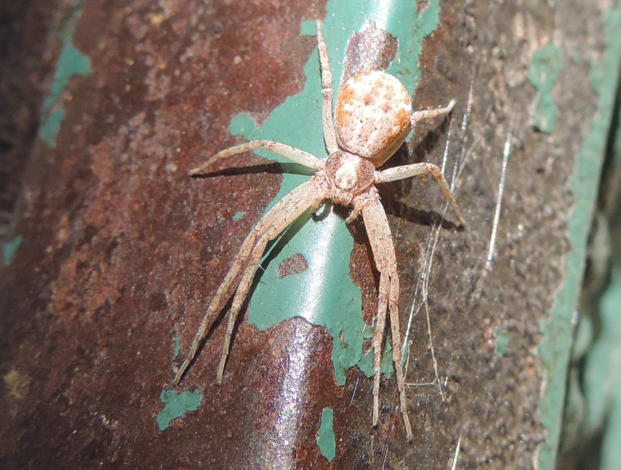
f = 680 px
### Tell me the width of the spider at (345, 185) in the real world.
1.3 centimeters

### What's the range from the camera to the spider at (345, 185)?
3.6 centimeters

